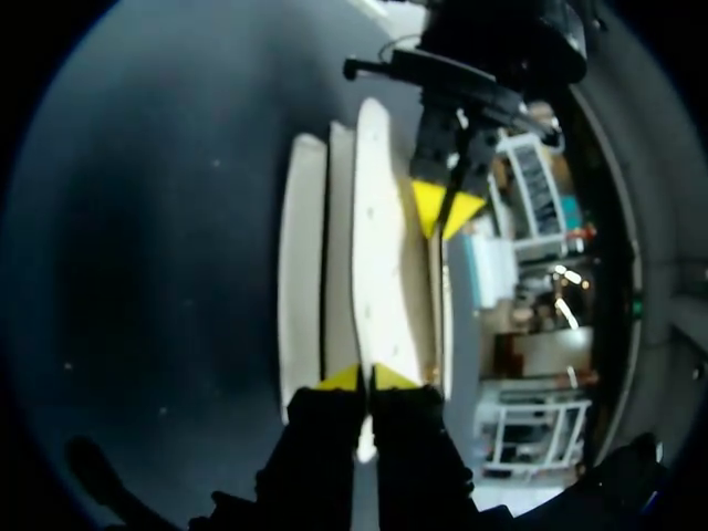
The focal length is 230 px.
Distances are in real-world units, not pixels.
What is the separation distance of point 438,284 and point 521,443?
165.20 inches

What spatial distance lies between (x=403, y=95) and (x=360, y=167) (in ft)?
1.280

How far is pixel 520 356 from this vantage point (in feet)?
9.986

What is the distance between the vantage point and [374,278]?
118 mm

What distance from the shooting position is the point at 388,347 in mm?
127

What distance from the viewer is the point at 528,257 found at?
228.4 centimetres

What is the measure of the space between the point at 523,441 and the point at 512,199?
11.711ft

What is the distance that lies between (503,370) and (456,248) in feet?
12.759

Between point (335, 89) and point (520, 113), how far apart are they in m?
0.188

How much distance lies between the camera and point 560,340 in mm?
2615

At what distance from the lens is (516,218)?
2.182 m

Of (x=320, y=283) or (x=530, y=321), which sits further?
(x=530, y=321)

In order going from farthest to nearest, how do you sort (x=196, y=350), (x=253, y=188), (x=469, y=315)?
(x=469, y=315), (x=253, y=188), (x=196, y=350)

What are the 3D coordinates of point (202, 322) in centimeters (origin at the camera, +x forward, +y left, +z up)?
(9.0, 7.5, -2.2)

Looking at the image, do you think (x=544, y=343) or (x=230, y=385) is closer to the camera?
(x=230, y=385)

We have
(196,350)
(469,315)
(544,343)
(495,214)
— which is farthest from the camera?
(544,343)

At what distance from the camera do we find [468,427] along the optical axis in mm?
401

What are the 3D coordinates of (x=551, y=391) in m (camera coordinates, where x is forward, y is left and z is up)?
(2.079, -2.459, -1.531)

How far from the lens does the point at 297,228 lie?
5.37 inches

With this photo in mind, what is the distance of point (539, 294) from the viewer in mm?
2937

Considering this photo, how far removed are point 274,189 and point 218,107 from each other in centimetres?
7.2

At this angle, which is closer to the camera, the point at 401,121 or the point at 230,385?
the point at 230,385

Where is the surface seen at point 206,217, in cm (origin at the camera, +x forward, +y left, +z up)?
(9.6, 7.9, 2.9)
